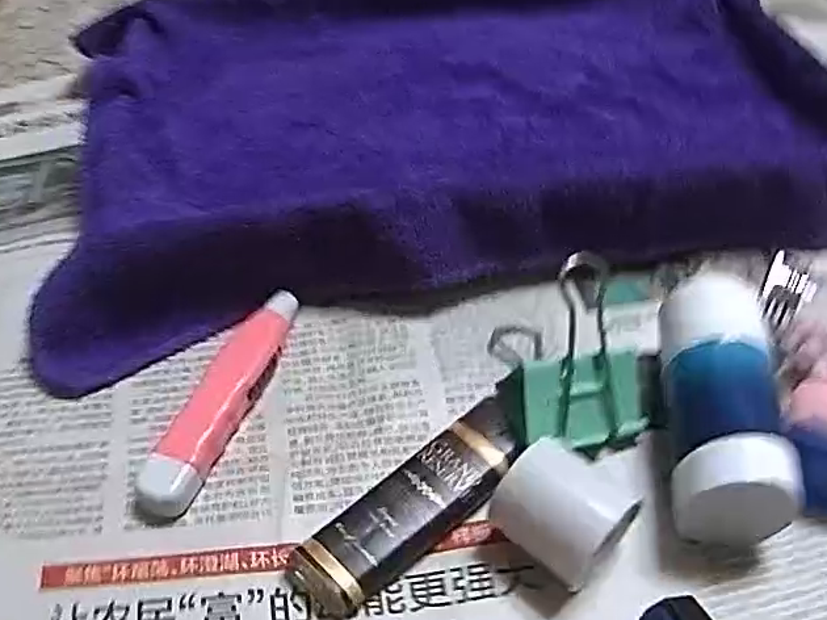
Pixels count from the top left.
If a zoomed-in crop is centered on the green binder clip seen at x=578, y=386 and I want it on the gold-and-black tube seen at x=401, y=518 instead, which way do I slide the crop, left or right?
Left.
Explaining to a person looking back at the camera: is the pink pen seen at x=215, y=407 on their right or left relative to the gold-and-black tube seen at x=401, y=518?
Right.
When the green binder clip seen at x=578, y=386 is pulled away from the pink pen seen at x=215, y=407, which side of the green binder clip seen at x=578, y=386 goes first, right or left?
Right.
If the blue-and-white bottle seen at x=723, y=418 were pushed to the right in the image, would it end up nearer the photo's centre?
No.
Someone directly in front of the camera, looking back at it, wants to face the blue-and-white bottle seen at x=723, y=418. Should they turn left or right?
Left.
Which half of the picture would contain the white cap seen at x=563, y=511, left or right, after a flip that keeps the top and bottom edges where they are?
Left.
